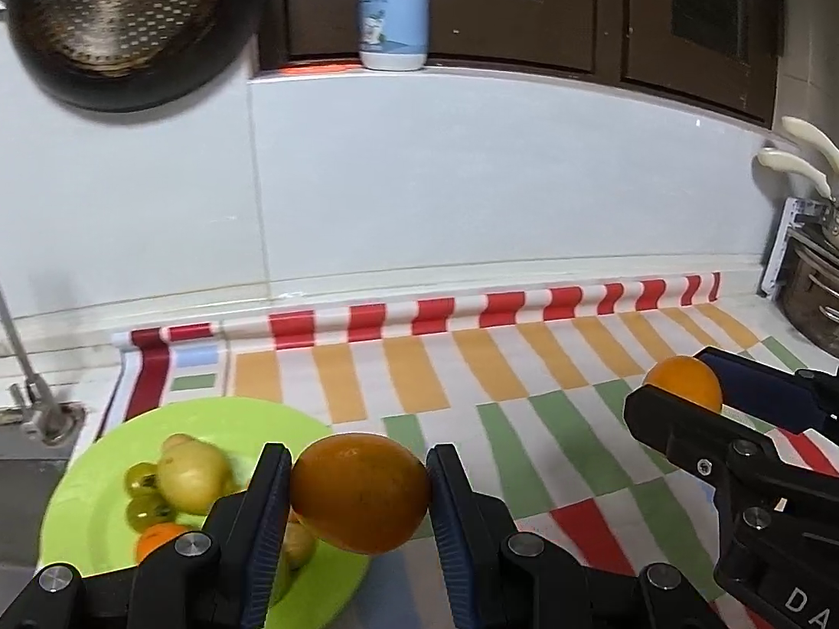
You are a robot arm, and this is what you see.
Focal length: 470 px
1. Compared to 2.2 cm, is the orange seen at <361, 492> wider?
[1] No [2] Yes
2
2. The green plate seen at <85, 530> is how far from the orange seen at <361, 492>?
[1] 43.3 cm [2] 25.1 cm
2
3. How far off is the orange seen at <361, 492> from whoever took this picture?
[1] 10.4 cm [2] 21.8 cm [3] 5.0 cm
1
